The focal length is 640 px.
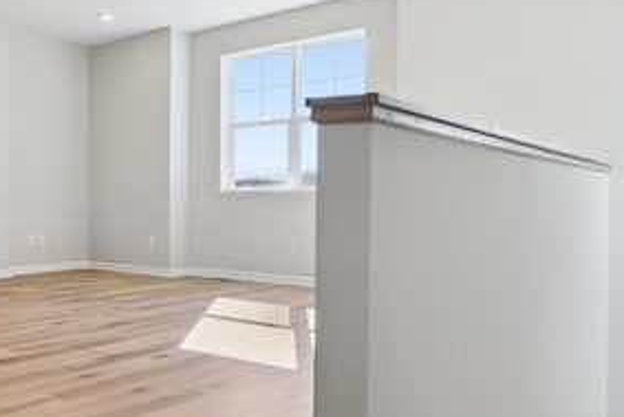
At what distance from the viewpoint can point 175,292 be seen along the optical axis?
5.53 metres

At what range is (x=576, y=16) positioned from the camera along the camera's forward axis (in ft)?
14.9

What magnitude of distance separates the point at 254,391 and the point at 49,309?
2512mm

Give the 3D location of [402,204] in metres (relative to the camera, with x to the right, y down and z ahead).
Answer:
(0.19, -0.01, 1.43)

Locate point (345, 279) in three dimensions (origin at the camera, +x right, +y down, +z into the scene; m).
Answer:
(0.06, 0.14, 1.29)

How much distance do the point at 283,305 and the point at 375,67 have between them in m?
2.39

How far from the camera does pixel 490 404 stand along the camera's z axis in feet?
6.43

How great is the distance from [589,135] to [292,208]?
113 inches

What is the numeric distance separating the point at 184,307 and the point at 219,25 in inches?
140

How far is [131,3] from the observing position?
19.9 feet

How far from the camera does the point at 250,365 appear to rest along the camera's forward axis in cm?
300

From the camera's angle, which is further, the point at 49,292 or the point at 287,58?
the point at 287,58

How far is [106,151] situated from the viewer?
24.5ft

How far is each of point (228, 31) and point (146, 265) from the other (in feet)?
9.05

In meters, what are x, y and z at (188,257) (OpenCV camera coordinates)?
(-1.43, 0.55, 7.11)

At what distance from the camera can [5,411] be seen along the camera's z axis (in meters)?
2.15

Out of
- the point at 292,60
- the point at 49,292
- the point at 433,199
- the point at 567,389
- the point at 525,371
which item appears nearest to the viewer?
the point at 433,199

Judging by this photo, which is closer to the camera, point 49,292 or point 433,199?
point 433,199

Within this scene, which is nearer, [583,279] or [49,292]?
[583,279]

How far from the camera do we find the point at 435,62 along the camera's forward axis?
16.8ft

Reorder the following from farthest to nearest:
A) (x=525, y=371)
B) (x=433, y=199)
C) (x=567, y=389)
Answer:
(x=567, y=389)
(x=525, y=371)
(x=433, y=199)

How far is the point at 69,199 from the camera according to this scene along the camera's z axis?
739 centimetres

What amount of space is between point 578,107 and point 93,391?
3659 millimetres
